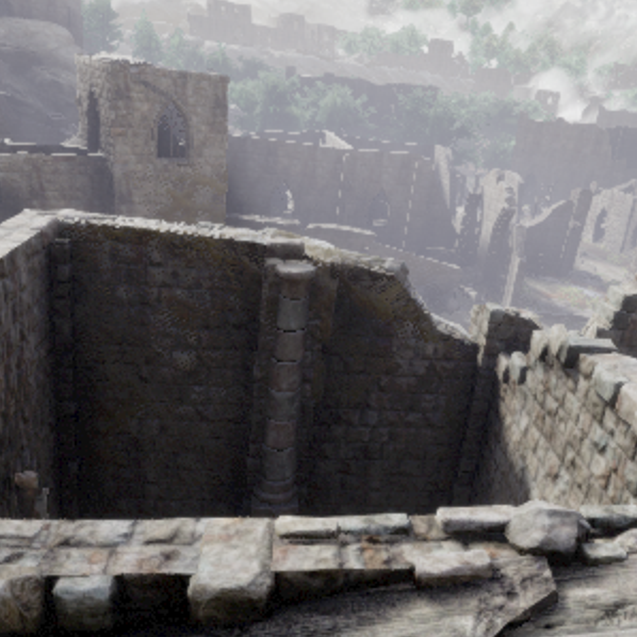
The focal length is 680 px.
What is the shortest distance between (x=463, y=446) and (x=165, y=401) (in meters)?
6.62

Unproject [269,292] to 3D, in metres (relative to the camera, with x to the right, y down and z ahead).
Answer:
(-0.90, -0.45, 13.63)

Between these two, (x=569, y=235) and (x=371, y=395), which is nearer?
(x=371, y=395)

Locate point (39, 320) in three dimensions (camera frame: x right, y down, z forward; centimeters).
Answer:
(-490, 10, 1277)

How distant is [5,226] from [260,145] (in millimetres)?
39235

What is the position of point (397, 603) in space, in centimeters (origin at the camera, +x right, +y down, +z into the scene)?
(57, 202, 463)

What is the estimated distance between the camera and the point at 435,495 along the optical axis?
15.8m

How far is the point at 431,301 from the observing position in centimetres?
4467

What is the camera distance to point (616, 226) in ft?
228

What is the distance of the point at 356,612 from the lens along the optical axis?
15.2 ft

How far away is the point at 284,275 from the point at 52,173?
1025 inches

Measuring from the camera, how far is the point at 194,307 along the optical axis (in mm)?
13931

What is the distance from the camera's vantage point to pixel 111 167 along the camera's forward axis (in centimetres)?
3543

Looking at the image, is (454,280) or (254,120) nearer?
(454,280)

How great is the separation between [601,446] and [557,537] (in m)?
5.32

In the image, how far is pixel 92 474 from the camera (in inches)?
601

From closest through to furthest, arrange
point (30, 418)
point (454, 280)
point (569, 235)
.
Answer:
point (30, 418) → point (454, 280) → point (569, 235)

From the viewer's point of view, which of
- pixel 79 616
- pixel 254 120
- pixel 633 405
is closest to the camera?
pixel 79 616

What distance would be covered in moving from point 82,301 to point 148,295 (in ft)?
4.10

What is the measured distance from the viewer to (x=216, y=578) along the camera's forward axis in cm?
455

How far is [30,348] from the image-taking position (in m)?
12.4

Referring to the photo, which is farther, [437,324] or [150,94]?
[150,94]

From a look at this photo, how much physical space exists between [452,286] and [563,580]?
4137 centimetres
